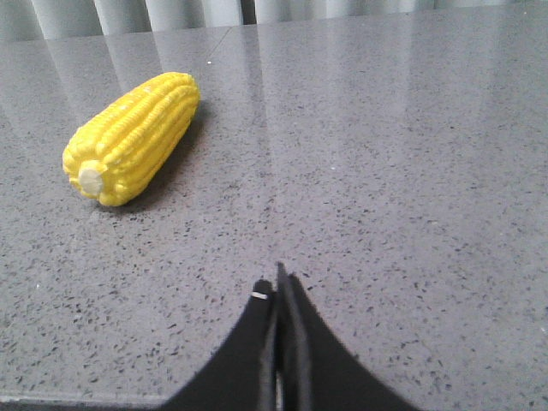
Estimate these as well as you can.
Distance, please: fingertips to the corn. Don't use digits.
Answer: sixteen centimetres
